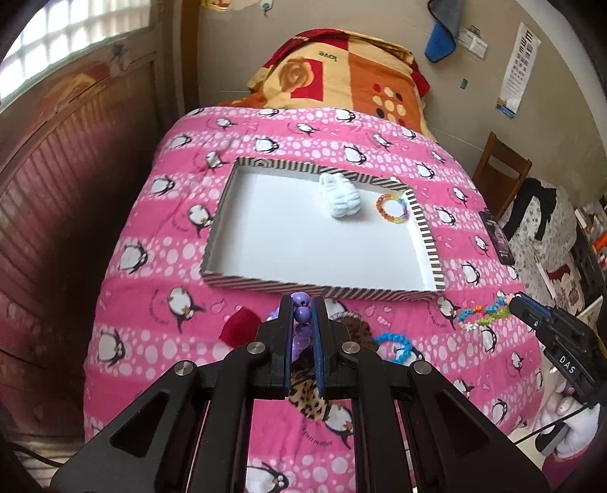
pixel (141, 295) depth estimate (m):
0.248
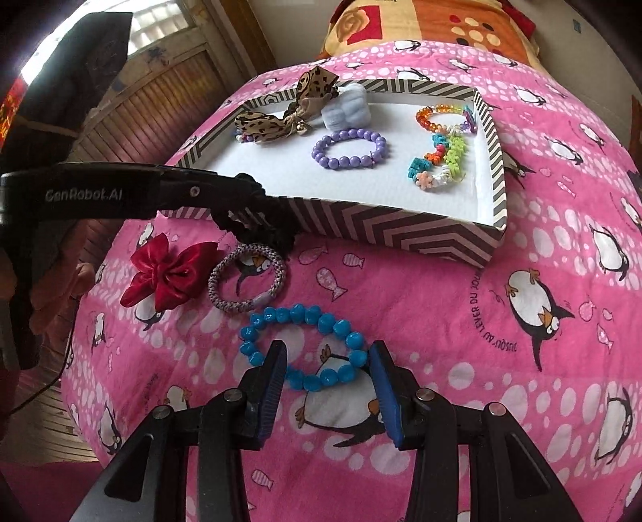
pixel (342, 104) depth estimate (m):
0.196
